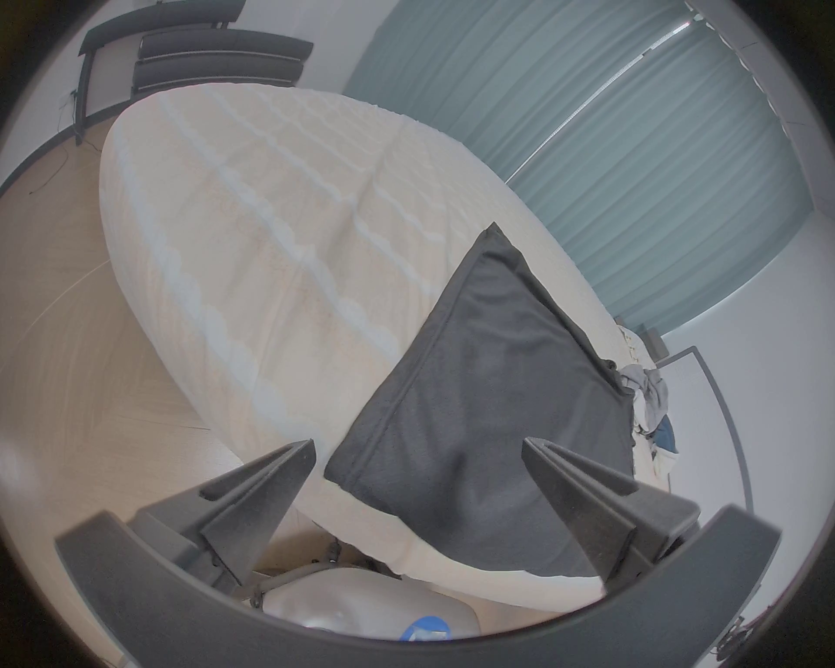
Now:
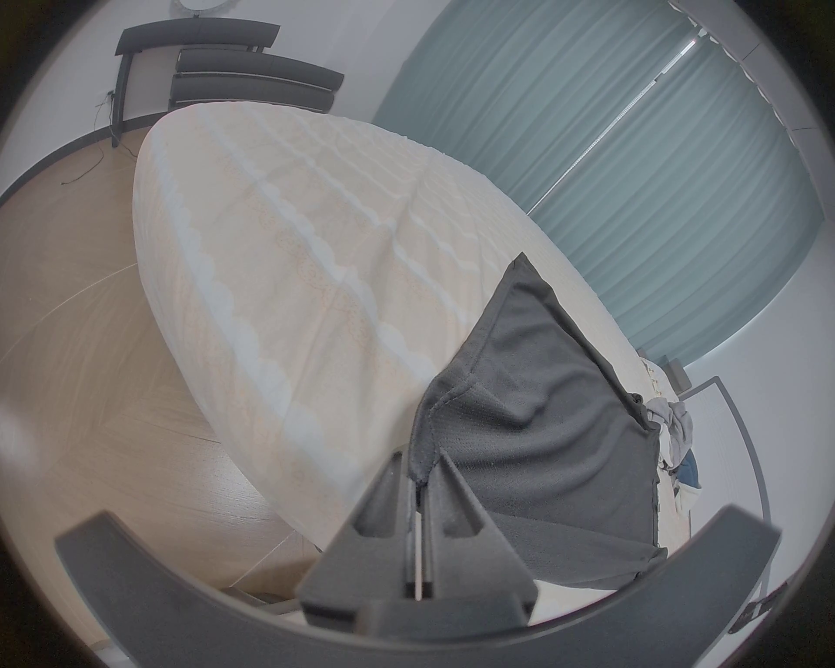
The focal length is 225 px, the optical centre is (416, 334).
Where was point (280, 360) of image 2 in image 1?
[246, 341]
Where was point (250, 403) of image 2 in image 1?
[223, 382]
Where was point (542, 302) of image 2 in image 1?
[513, 271]
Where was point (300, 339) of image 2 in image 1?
[264, 319]
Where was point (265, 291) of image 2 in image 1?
[229, 277]
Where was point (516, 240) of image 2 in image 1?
[490, 208]
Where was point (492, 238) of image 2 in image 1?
[463, 207]
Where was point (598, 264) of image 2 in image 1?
[578, 232]
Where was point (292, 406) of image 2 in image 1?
[260, 382]
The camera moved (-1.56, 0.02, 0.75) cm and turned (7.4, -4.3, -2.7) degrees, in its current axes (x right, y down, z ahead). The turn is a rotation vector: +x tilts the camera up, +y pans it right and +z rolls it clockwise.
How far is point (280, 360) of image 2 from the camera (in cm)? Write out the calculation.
In image 1: (246, 341)
Lens distortion: too large to triangulate
Estimated depth ≈ 9.9 cm
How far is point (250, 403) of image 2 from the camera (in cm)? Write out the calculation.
In image 1: (223, 382)
Lens distortion: too large to triangulate
Estimated depth ≈ 9.0 cm
